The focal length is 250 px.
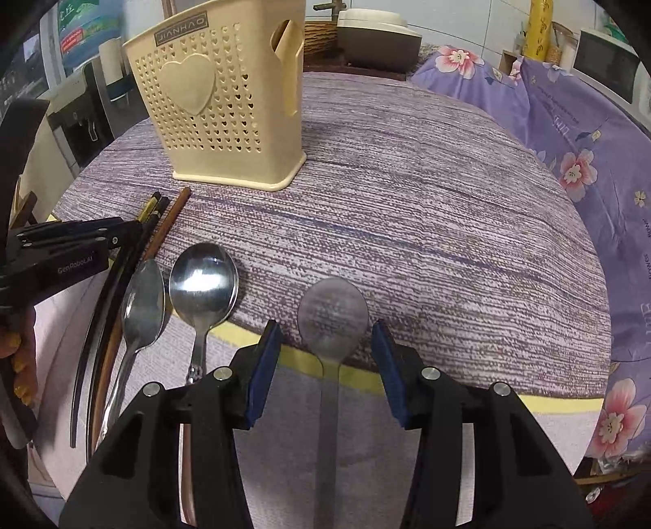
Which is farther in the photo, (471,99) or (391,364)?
(471,99)

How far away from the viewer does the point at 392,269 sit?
0.491ft

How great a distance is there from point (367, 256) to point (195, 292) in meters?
0.105

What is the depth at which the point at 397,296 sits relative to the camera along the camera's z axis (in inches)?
5.48

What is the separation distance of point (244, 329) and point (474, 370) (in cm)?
12.8

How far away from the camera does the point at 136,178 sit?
0.223m

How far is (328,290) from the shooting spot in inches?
5.24

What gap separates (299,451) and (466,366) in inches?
3.80

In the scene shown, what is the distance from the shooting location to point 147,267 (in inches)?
4.93

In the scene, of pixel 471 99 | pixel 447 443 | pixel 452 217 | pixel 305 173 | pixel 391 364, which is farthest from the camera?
pixel 471 99

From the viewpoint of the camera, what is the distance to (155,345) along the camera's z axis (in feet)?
0.390

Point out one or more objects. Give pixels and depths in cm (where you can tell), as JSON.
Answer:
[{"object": "purple striped cloth", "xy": [427, 212], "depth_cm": 18.0}, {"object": "rice cooker", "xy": [378, 36]}, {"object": "dull metal spoon", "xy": [333, 318], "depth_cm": 12.5}, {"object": "floral purple cover", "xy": [570, 134]}]

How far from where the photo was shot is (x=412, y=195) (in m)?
0.190

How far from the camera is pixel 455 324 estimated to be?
5.00 inches

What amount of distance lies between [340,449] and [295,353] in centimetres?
5.4

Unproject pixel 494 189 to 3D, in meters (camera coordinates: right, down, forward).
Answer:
(0.168, -0.073, 0.200)

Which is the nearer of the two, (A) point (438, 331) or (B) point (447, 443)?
(B) point (447, 443)

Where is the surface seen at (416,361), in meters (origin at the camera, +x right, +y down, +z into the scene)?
(0.034, 0.037, 0.085)
